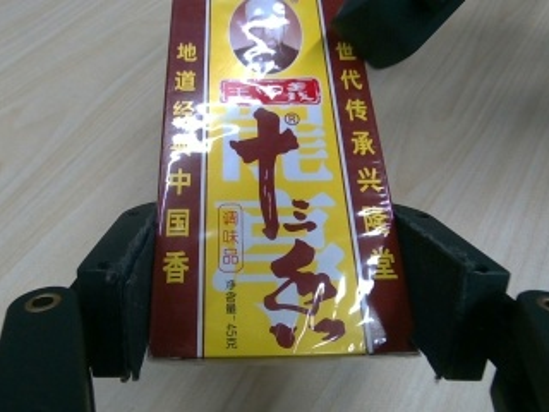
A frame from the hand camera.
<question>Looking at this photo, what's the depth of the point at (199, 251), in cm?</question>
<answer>7.6 cm or so.</answer>
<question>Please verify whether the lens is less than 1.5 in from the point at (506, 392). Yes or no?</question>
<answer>no</answer>
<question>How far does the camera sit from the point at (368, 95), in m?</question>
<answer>Roughly 0.096 m from the viewpoint.</answer>
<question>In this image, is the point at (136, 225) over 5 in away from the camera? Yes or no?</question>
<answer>no</answer>
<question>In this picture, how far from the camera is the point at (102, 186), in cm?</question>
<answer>About 16.8 cm.</answer>
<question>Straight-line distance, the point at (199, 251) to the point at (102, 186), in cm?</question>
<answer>11.5 cm or so.</answer>
